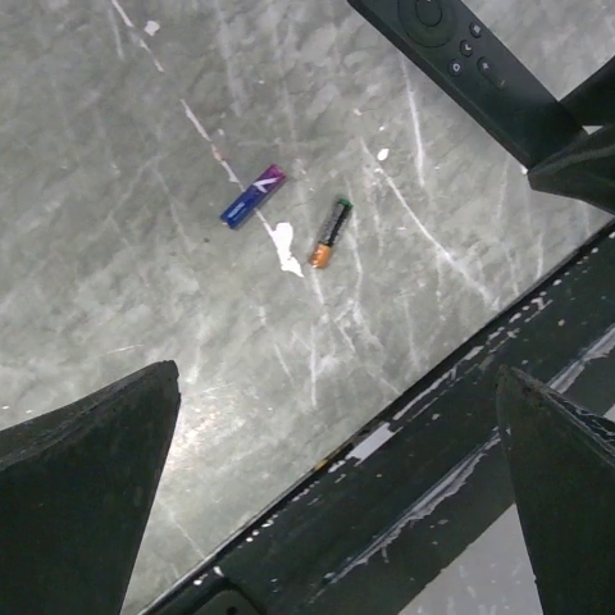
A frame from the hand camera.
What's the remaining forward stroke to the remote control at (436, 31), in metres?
Around 0.183 metres.
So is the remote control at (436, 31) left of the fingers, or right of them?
Right.
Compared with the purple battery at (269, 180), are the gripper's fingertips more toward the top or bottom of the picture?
Bottom.
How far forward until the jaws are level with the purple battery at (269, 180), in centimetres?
Around 16.8 centimetres.
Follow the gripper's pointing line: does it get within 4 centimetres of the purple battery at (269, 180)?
No.
